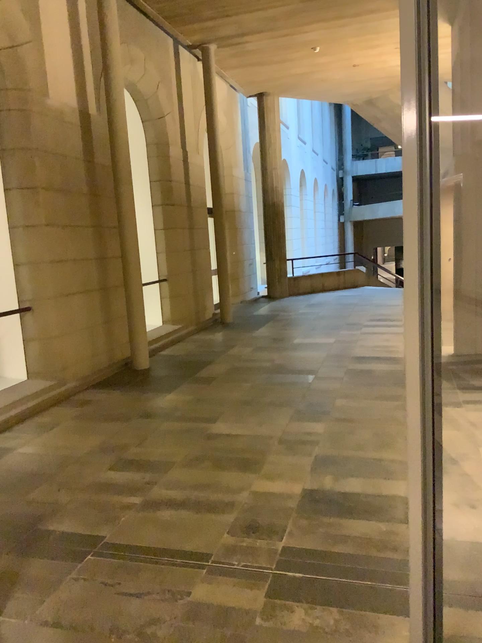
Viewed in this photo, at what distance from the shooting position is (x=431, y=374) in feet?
4.98

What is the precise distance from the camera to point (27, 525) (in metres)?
2.92

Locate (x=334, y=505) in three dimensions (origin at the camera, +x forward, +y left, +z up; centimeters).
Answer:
(293, -52, -104)

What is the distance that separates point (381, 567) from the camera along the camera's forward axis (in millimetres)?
2377

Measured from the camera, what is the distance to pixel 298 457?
3604mm

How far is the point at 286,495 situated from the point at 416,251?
2089mm

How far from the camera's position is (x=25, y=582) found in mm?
2410

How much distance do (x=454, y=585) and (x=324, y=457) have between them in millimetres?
1364

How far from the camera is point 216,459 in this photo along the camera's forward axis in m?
3.65

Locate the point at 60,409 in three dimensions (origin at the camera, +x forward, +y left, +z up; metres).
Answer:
(4.89, 1.64, -0.87)

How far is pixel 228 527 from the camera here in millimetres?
2771

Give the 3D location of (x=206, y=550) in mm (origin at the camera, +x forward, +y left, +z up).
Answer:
(2586, 165, -1139)

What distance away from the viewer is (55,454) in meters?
3.90

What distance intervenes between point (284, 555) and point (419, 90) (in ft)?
6.82

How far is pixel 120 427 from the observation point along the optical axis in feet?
14.4

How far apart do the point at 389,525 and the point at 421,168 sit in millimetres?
2021

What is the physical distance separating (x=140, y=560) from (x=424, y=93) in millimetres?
2301

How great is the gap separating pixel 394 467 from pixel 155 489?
1477mm
